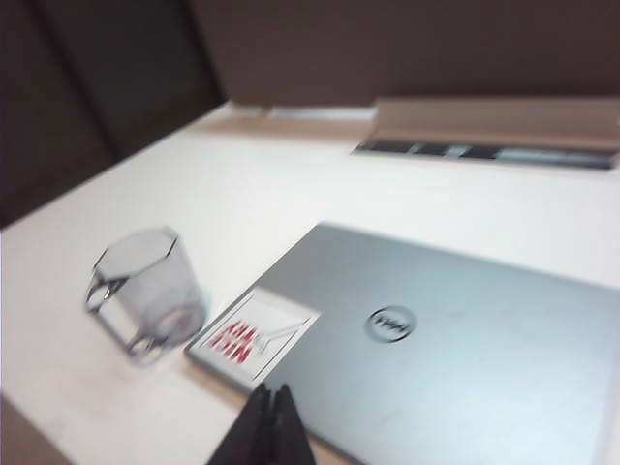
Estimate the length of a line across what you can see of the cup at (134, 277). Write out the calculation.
Real size ≈ 12.0 cm
Endpoints: (119, 240), (164, 347)
Size in the image = √((164 − 119)² + (347 − 240)²) = 116 px
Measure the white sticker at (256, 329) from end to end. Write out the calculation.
Real size ≈ 9.4 cm
Endpoints: (220, 370), (285, 298)
Size in the image = √((285 − 220)² + (370 − 298)²) = 97 px
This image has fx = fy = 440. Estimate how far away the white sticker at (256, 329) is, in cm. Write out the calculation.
Distance from the camera = focal length × real size ÷ size in the image = 440 × 9.4 ÷ 97 = 42.6 cm
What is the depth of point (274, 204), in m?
0.658
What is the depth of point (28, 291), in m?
0.614
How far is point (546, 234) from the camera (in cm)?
46.4
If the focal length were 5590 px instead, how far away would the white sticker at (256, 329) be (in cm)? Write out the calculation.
Distance from the camera = focal length × real size ÷ size in the image = 5590 × 9.4 ÷ 97 = 541.7 cm
